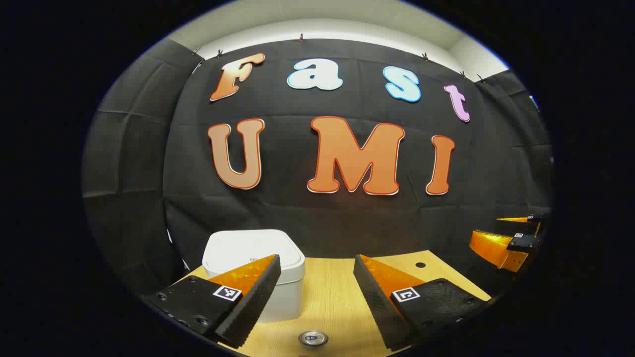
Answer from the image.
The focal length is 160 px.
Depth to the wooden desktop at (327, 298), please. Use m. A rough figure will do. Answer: 0.44 m
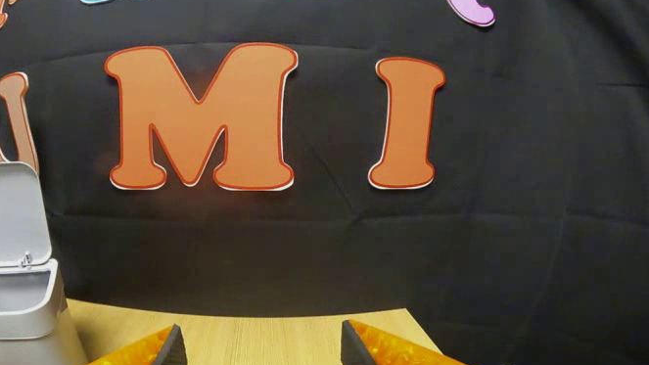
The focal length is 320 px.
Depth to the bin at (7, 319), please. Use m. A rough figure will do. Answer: 0.17 m
